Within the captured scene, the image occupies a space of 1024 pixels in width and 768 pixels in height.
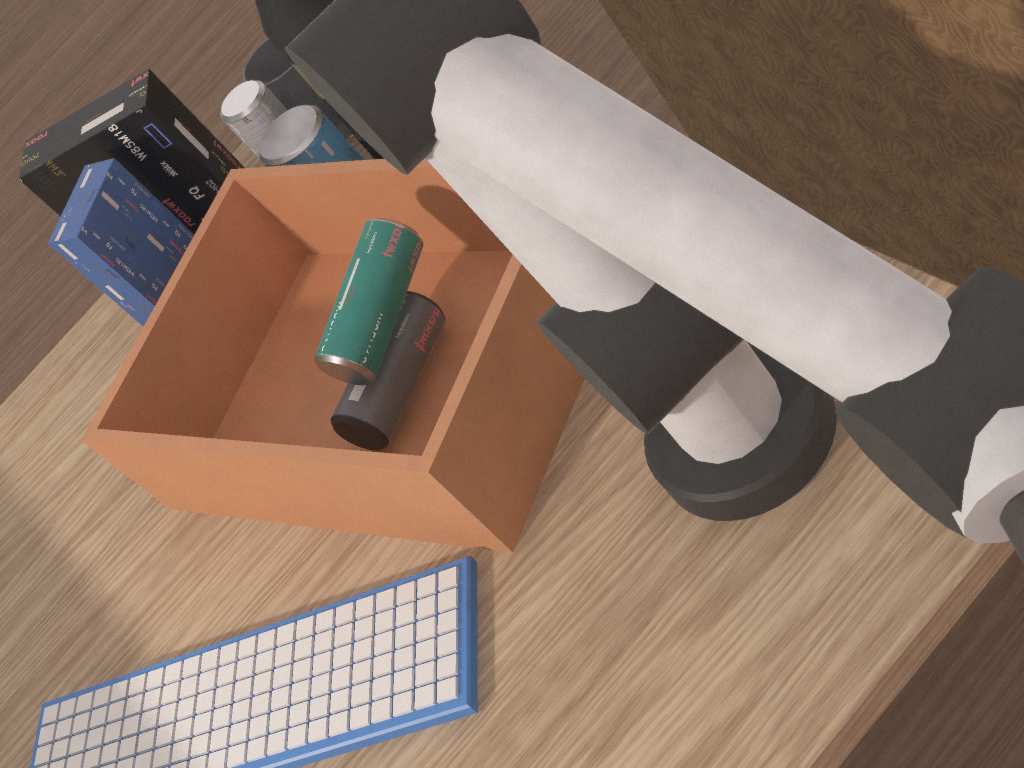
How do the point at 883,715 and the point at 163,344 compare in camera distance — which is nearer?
the point at 163,344

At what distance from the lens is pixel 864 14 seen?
154.2 centimetres

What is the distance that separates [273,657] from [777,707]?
17.06 inches

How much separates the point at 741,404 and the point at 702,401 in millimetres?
33

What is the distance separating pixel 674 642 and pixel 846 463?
0.563 feet

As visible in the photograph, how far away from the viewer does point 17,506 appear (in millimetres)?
1618

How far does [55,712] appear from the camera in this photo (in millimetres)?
1386

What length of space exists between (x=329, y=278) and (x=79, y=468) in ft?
1.029

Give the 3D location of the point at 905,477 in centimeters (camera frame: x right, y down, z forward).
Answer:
(22.5, 5.4, 93.2)

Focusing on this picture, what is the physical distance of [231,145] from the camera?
11.467ft

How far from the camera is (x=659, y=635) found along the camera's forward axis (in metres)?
1.127

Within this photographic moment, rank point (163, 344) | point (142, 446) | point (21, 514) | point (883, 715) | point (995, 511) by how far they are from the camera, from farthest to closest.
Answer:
point (883, 715) → point (21, 514) → point (163, 344) → point (142, 446) → point (995, 511)

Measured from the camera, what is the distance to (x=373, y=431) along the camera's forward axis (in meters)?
1.346

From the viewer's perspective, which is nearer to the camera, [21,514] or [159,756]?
[159,756]

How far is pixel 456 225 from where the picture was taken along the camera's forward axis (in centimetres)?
143.7

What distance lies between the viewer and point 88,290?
346.5 cm

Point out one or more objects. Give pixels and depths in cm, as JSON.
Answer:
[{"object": "can", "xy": [369, 301], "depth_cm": 133.0}, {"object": "keyboard", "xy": [286, 686], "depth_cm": 126.1}]

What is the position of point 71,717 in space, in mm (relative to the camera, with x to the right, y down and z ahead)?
(-372, 282, 1376)
